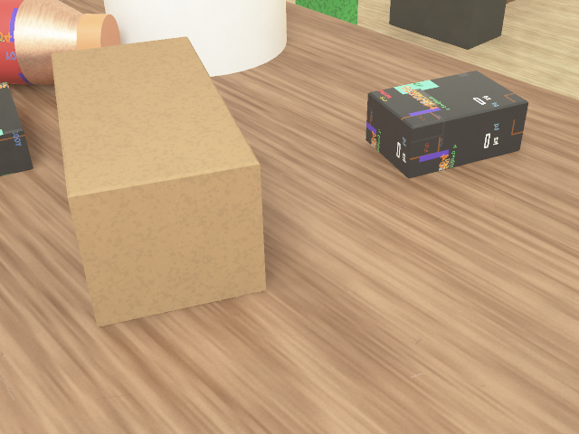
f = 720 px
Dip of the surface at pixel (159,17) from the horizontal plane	90 degrees
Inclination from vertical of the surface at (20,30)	34 degrees
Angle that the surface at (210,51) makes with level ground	90 degrees
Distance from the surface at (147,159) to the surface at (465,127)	5.8 inches
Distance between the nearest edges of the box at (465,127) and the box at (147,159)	2.9 inches
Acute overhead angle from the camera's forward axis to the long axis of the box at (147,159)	17 degrees
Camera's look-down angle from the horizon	34 degrees
